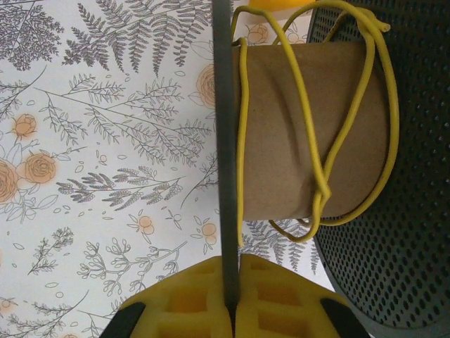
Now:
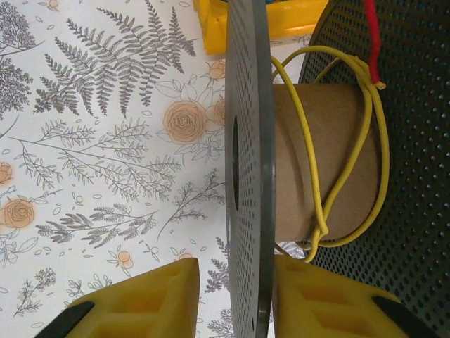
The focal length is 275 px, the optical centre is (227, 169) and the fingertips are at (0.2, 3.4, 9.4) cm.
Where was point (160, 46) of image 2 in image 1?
[199, 4]
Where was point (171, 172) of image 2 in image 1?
[201, 137]
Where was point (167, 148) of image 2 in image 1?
[198, 112]
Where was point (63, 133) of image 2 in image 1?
[91, 88]
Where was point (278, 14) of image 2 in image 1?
out of view
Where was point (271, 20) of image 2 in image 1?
out of view
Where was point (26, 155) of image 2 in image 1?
[51, 108]
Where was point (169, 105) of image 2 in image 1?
[204, 67]
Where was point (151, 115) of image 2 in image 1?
[184, 76]
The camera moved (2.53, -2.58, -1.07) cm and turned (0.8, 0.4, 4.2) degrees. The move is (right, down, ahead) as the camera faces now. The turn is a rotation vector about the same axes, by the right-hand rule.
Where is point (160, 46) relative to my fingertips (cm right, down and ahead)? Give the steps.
Match in image 1: (199, 4)
Lens distortion: small
Corrected for the turn = (199, 4) rotated by (-0.8, -0.4, -4.2) degrees = (186, 12)
Shift in y = 12 − 46 = -34 px
Pixels from centre = 12 − 169 = -157 px
Depth = (focal length × move down − pixels from centre × move ahead) ÷ shift = (275 × (-2.58) − (-157) × (-1.07)) ÷ (-34) = (-709.5 − 167.99) ÷ (-34) = -877.49 ÷ (-34) = 25.8 cm
Right of the camera ≈ -6.3 cm
Down from the camera ≈ -11.7 cm
Offset = (right, down, depth) − fingertips = (-6.3, -11.7, 25.8) − (0.2, 3.4, 9.4) = (-6.5, -15.1, 16.4) cm
Between the fingers? no
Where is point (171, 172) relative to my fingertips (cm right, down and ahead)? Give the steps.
Match in image 1: (201, 137)
Lens distortion: small
Corrected for the turn = (201, 137) rotated by (-0.8, -0.4, -4.2) degrees = (197, 143)
Shift in y = 143 − 172 = -29 px
Pixels from centre = 143 − 169 = -26 px
Depth = (focal length × move down − pixels from centre × move ahead) ÷ shift = (275 × (-2.58) − (-26) × (-1.07)) ÷ (-29) = (-709.5 − 27.82) ÷ (-29) = -737.32 ÷ (-29) = 25.4 cm
Right of the camera = (x − centre x) × depth ÷ focal length = (171 − 227) × 25.4 ÷ 275 = -5.2 cm
Down from the camera = (y − centre y) × depth ÷ focal length = (172 − 169) × 25.4 ÷ 275 = 0.3 cm
Offset = (right, down, depth) − fingertips = (-5.2, 0.3, 25.4) − (0.2, 3.4, 9.4) = (-5.4, -3.1, 16.0) cm
Between the fingers? no
